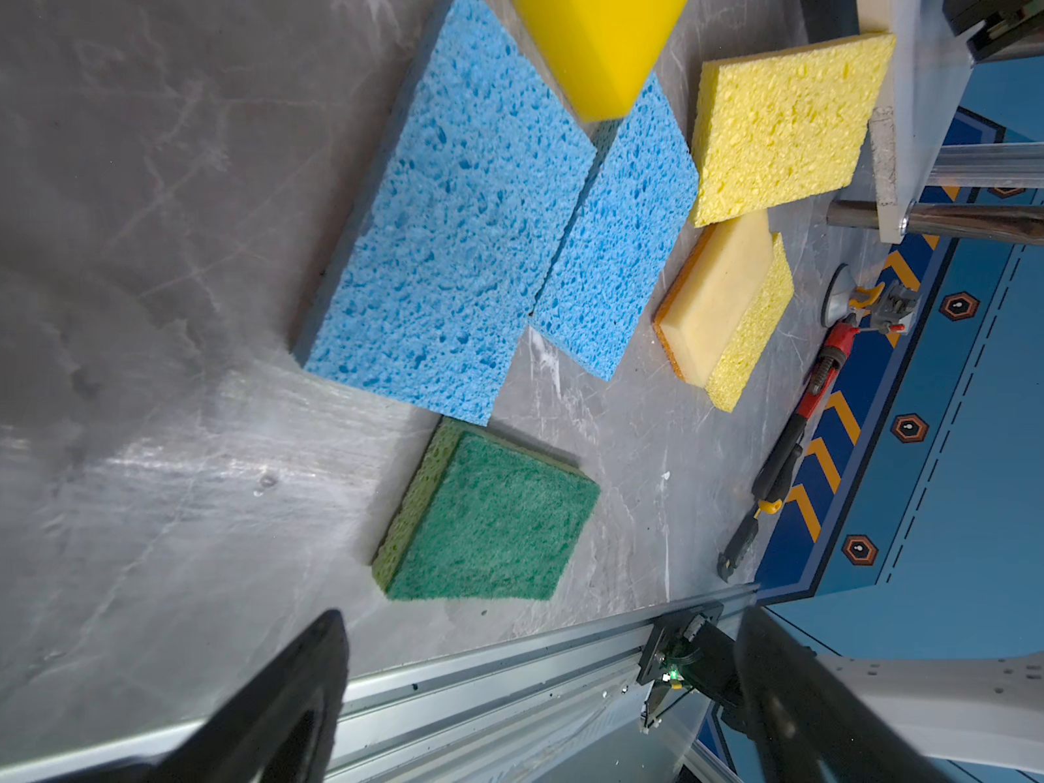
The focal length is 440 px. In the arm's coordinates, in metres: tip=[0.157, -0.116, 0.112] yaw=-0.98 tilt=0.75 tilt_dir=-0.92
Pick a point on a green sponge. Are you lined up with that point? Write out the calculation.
Green sponge: at (496, 507)
Where the gripper would land if lowered straight down: (347, 439)
Error right in the image: about 0.051 m
Error up in the image: about -0.045 m
Image right, in the arm's axes = (cos(yaw), sin(yaw)) = (cos(-0.98), sin(-0.98)) = (0.557, -0.830)
Image up, in the arm's axes = (-sin(yaw), cos(yaw)) = (0.830, 0.557)
Move = error right * image right + error up * image up = 0.051 * (0.557, -0.830) + (-0.045) * (0.830, 0.557) = (-0.009, -0.067) m
New position = tip + move = (0.157, -0.116) + (-0.009, -0.067) = (0.148, -0.183) m
Distance to move = sqrt((-0.009)^2 + (-0.067)^2) = 0.068 m
Lined up (within 0.02 m)? 0.068 >= 0.02, so no
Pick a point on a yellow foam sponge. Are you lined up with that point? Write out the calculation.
Yellow foam sponge: at (783, 104)
Where the gripper would land if lowered straight down: (347, 439)
Error right in the image: about 0.239 m
Error up in the image: about 0.118 m
Image right, in the arm's axes = (cos(yaw), sin(yaw)) = (cos(-0.98), sin(-0.98)) = (0.557, -0.830)
Image up, in the arm's axes = (-sin(yaw), cos(yaw)) = (0.830, 0.557)
Move = error right * image right + error up * image up = 0.239 * (0.557, -0.830) + 0.118 * (0.830, 0.557) = (0.231, -0.133) m
New position = tip + move = (0.157, -0.116) + (0.231, -0.133) = (0.388, -0.249) m
Distance to move = sqrt(0.231^2 + (-0.133)^2) = 0.267 m
Lined up (within 0.02 m)? 0.267 >= 0.02, so no
